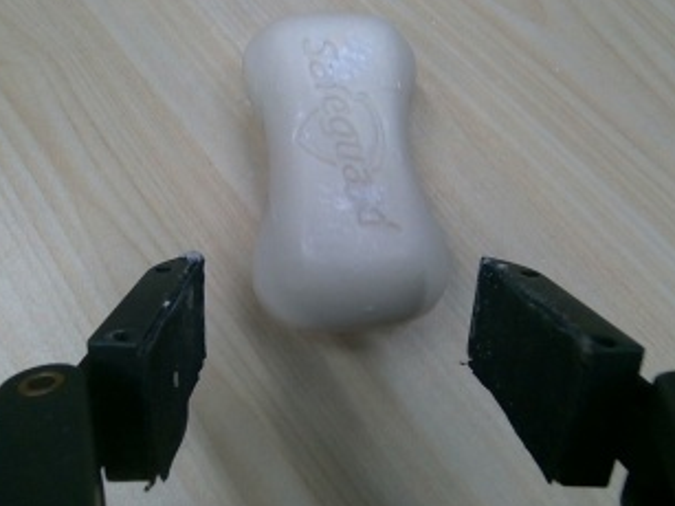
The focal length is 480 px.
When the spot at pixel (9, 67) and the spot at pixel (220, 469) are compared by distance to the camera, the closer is the spot at pixel (220, 469).
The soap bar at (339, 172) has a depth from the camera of 11.9 centimeters.
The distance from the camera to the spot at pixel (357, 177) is 11.9 centimeters.
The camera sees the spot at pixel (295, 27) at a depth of 13.0 centimeters.
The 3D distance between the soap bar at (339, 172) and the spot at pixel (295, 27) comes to 4.5 centimeters.
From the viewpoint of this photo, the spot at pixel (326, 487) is 12.6 centimeters away.
